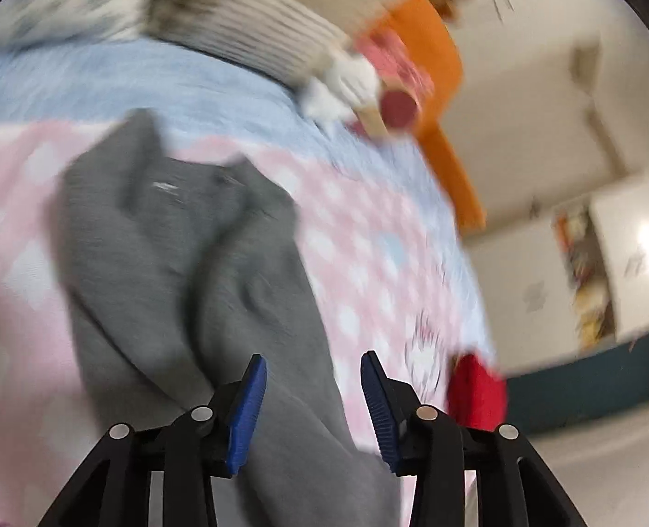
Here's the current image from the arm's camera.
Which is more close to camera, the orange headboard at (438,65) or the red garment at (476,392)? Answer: the red garment
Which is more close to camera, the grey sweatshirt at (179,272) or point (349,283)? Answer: the grey sweatshirt at (179,272)
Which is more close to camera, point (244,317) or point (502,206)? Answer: point (244,317)
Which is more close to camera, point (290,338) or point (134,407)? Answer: point (134,407)
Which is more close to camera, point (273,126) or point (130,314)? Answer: point (130,314)
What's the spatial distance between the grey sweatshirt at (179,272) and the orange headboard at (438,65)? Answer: around 36.9 inches
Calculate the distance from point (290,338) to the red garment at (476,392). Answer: around 17.8 inches
